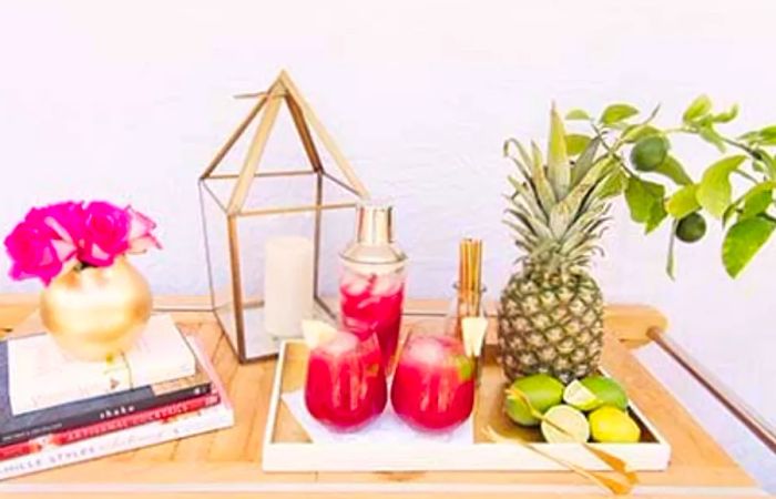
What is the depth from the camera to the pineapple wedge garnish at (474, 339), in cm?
77.6
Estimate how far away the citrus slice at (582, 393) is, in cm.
79.4
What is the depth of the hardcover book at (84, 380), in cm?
78.9
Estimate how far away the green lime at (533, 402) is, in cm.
79.2
